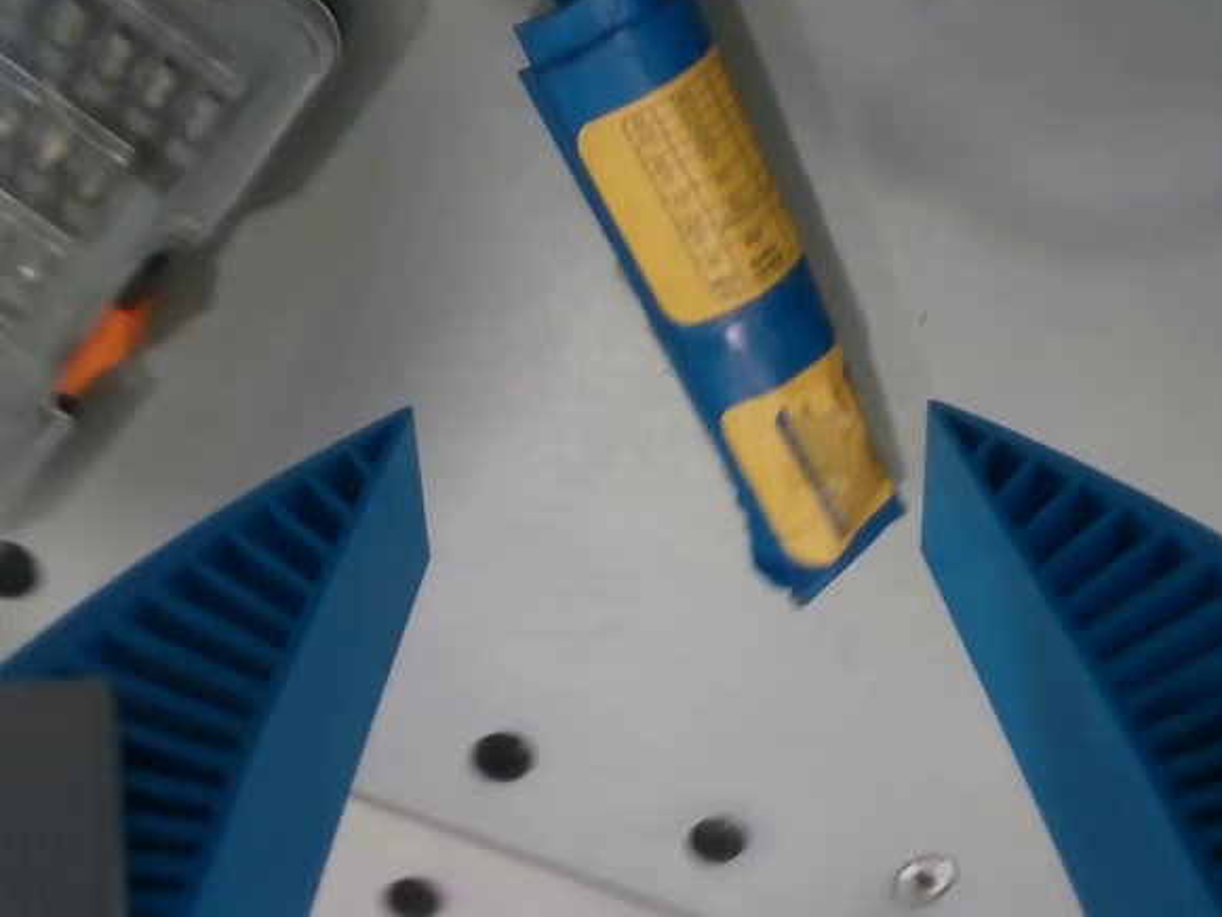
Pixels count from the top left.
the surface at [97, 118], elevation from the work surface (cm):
2.0
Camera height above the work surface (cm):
28.8
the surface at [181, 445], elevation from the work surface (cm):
0.0
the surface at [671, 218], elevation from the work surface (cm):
2.7
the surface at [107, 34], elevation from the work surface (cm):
2.1
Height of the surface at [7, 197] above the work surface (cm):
2.1
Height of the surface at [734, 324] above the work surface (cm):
2.8
